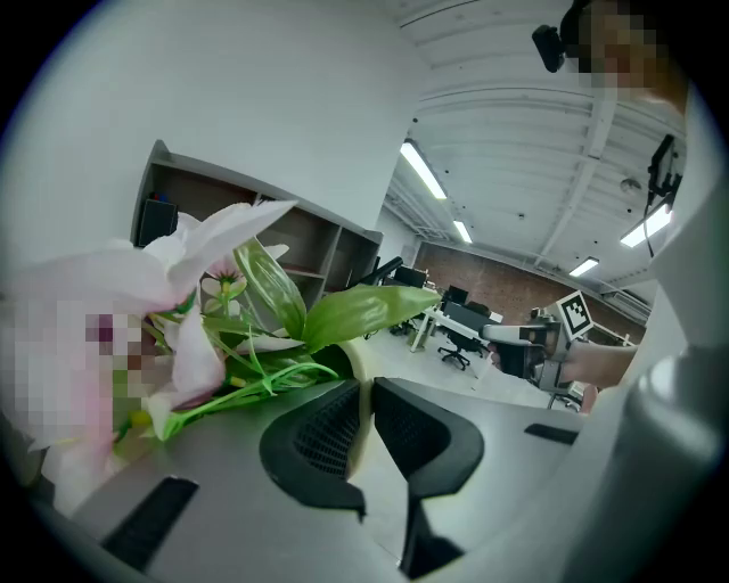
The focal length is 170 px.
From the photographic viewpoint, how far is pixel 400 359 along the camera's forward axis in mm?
2332

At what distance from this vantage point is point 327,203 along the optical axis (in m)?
0.706

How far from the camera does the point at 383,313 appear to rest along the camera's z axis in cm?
10.3

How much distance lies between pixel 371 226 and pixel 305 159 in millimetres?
490

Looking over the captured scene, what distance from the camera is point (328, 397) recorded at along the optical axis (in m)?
0.081

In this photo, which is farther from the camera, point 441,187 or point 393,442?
point 441,187

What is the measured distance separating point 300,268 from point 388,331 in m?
2.800

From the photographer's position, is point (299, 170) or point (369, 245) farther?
point (369, 245)

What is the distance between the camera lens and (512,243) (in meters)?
3.337

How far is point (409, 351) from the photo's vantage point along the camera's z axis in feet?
8.668

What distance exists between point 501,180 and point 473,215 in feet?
4.607

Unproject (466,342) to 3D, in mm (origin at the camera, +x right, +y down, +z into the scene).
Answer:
(1635, 811, 2483)

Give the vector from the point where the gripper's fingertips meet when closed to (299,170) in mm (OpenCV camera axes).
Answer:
(-265, -530, 454)

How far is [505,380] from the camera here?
2371 millimetres

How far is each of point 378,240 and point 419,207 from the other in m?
3.505

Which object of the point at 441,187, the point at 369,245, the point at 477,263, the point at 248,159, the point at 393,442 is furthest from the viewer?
the point at 477,263

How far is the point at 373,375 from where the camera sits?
111 millimetres

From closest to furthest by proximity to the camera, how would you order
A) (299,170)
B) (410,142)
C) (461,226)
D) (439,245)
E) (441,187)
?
(299,170)
(410,142)
(441,187)
(461,226)
(439,245)

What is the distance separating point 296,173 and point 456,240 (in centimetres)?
504.1

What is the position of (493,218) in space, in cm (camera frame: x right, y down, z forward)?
(256.4, -147.9, 280.1)

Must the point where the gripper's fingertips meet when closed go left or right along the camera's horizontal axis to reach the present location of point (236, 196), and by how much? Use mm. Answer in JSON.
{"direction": "left", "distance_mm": 430}

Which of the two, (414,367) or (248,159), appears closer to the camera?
(248,159)

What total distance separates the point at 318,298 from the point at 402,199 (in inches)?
147.51

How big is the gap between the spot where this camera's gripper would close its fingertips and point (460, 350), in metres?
3.154

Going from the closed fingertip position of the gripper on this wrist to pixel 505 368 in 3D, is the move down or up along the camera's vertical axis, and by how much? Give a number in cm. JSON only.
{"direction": "down", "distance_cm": 8.2}

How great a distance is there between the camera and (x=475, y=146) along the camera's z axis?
1.471 m

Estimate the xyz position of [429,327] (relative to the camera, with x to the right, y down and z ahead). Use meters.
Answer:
(1.160, 0.633, 2.929)
